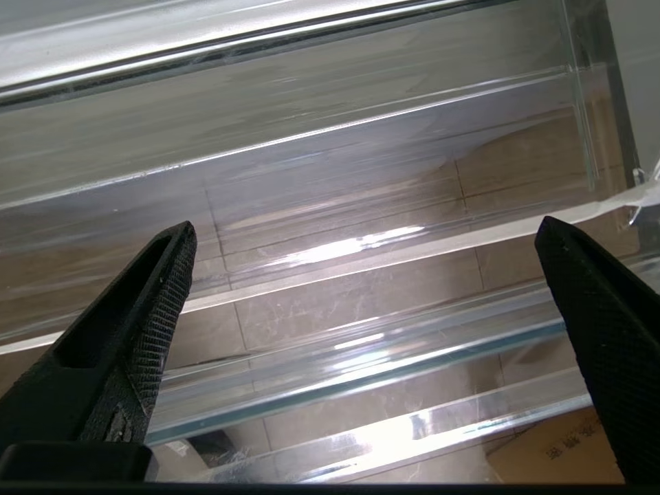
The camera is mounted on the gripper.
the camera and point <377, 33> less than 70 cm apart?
yep
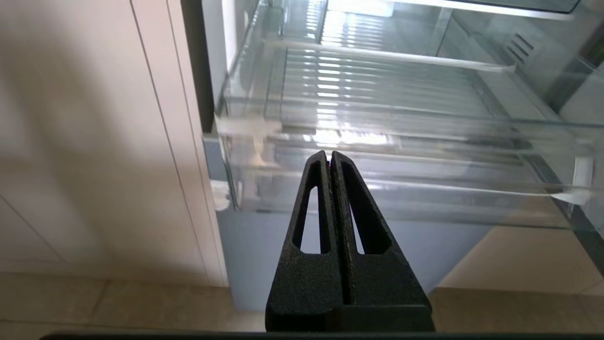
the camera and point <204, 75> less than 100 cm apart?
yep
